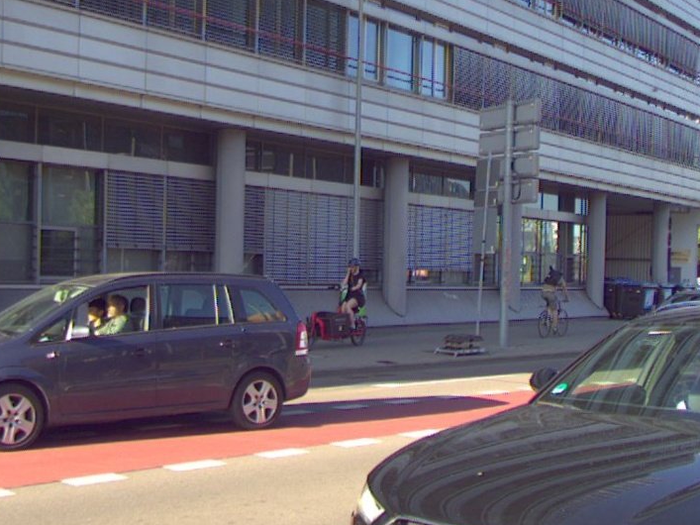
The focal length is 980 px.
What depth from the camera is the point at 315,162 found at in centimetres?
2378

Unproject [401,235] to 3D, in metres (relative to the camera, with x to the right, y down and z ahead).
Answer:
(1.27, -0.66, 25.09)

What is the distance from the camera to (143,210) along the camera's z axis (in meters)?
19.3

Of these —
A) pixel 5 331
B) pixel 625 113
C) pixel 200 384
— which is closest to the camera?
pixel 5 331

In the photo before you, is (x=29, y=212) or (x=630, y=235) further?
(x=630, y=235)

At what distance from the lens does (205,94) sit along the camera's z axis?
62.3 feet

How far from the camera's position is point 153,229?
1953 centimetres

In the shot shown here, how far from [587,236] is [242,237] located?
1821cm

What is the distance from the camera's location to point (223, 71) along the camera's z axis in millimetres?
19371

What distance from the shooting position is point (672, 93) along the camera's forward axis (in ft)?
124

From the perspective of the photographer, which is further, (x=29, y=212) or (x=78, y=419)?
(x=29, y=212)

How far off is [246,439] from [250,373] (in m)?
0.96

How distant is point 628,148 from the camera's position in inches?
1366

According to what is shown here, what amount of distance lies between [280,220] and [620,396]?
18227 millimetres

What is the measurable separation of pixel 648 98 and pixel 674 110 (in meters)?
2.40

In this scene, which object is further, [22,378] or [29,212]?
[29,212]

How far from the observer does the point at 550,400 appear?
4.57 m

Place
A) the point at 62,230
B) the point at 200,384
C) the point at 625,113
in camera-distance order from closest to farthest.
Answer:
the point at 200,384 → the point at 62,230 → the point at 625,113

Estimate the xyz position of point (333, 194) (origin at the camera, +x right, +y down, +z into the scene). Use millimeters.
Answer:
(-446, -1581, 23920)

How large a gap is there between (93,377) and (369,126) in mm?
14939

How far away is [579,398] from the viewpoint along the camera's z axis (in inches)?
178

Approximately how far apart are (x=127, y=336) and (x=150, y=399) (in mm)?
659

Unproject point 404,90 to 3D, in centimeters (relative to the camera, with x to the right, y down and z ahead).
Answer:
(130, -402, 2421)
